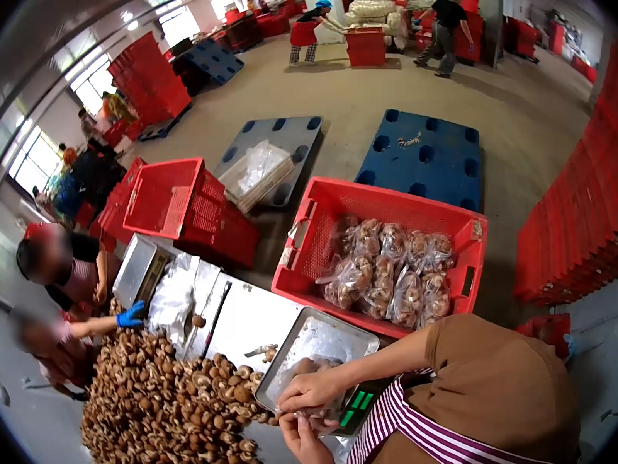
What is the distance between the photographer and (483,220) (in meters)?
0.585

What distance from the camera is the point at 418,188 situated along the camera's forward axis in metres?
1.634

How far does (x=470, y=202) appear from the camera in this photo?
147.9 centimetres

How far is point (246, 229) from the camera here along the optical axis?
1.774 m

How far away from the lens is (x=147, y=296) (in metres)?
0.859

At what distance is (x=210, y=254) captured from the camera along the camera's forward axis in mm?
1321

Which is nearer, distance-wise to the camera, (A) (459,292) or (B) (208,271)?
(A) (459,292)

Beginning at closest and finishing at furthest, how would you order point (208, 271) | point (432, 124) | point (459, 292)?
point (459, 292)
point (208, 271)
point (432, 124)

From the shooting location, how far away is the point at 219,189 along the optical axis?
4.269 feet

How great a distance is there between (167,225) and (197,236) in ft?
1.678

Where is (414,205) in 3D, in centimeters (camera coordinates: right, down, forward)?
(36.0, -8.9, 74.9)

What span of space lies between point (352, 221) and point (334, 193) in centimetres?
15.5

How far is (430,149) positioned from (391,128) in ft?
1.398

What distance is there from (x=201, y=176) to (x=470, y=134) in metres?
2.264

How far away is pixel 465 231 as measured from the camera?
2.208 feet

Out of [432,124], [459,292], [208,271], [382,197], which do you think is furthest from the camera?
[432,124]

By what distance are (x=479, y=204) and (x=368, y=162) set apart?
0.984 m

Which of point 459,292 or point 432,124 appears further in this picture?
point 432,124

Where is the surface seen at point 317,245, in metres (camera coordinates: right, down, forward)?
(0.032, 0.051, 0.884)

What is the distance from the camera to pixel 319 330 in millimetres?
609

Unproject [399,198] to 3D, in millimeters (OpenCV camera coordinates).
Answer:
(296, -111, 733)

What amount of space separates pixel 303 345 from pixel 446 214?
0.620 meters
